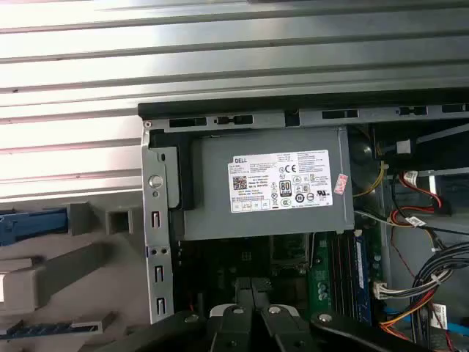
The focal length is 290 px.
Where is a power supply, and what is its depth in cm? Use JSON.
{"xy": [264, 183], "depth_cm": 22.0}
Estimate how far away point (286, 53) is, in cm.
38.9
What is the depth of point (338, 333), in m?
0.10
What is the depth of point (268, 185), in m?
0.22
